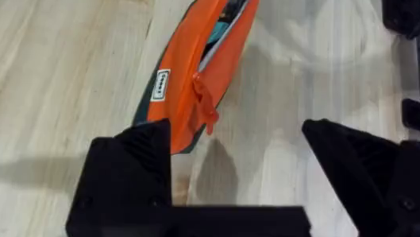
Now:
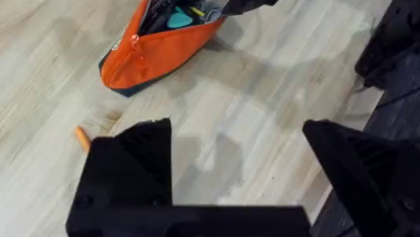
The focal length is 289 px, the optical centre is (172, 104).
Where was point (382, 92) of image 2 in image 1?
[415, 40]
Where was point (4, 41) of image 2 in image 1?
out of view
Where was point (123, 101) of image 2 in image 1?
[183, 160]
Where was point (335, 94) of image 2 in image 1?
[382, 57]
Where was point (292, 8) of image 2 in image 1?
out of view
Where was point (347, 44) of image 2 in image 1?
[367, 2]
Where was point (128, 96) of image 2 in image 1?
[187, 152]
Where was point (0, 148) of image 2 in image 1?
out of view
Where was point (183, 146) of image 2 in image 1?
[276, 185]
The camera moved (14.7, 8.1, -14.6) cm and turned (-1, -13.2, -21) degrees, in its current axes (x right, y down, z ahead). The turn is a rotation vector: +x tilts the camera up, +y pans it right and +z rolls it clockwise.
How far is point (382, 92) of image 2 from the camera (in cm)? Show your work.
In image 1: (415, 40)
Lens distortion: small
With the camera's turn undone = (415, 40) rotated by (1, 13.2, 21) degrees = (570, 148)
Parallax in x = 570 − 382 = 188 px
Pixels from centre = 570 − 172 = 398 px
Depth = (focal length × move right − pixels from centre × move ahead) / parallax = (289 × 14.7 − 398 × (-14.6)) / 188 = (4248.3 − (-5810.8)) / 188 = 10059.1 / 188 = 53.5 cm
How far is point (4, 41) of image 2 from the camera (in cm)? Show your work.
In image 1: out of view, so can't triangulate
Estimated depth ≈ 47.9 cm
